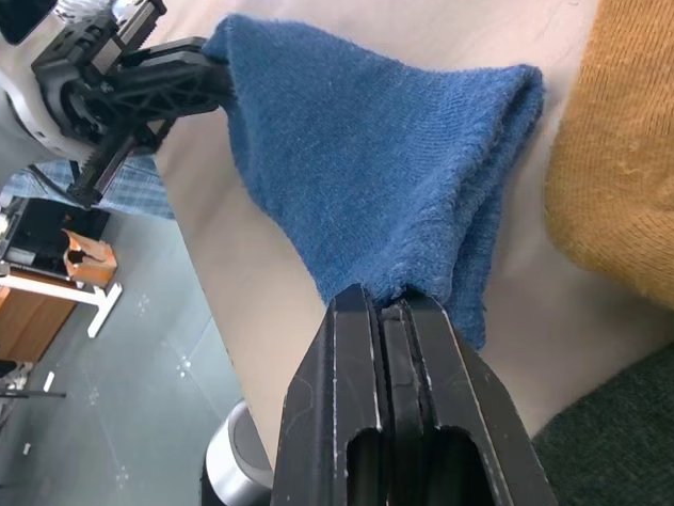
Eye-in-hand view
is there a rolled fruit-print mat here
No.
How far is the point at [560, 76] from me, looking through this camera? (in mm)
Approximately 130 mm.
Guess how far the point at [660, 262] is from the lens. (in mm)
Approximately 96 mm.
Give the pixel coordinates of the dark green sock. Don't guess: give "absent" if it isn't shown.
[620, 440]
